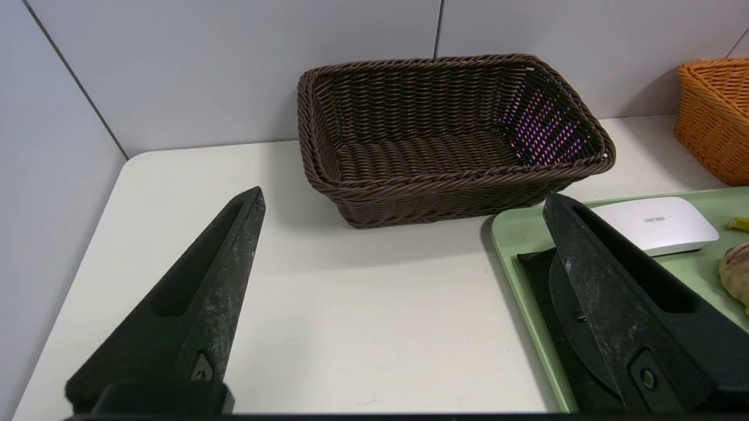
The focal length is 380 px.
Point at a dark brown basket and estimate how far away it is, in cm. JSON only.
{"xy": [443, 138], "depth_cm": 50.0}
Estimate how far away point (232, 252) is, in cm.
9.3
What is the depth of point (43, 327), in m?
0.334
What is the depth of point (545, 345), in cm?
32.5
